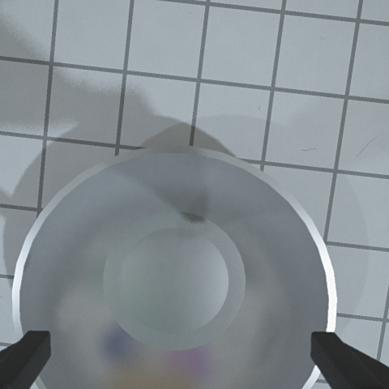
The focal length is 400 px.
Relative to the camera, the bowl located at (x=175, y=277) sits at a depth of 7.9 in.
In camera coordinates, pixel (x=355, y=168) has a depth of 8.1 in.
In camera coordinates, pixel (x=302, y=88) has a depth of 7.9 in.
The photo places pixel (x=264, y=37) at a depth of 7.8 in.
In camera coordinates, pixel (x=194, y=252) has a depth of 7.9 in.
As far as I can tell, pixel (x=362, y=261) is 8.2 in from the camera.
Pixel (x=251, y=355) lies at roughly 7.7 in from the camera.
Pixel (x=152, y=105) has a depth from the camera of 7.8 in.
